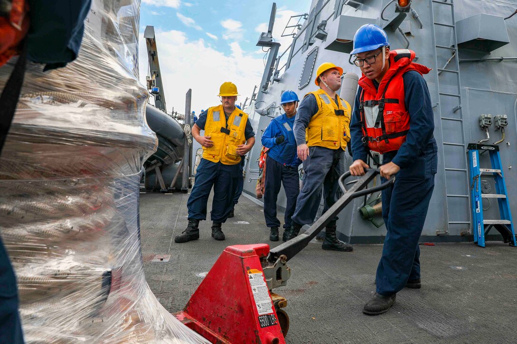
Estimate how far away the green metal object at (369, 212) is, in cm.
373.2
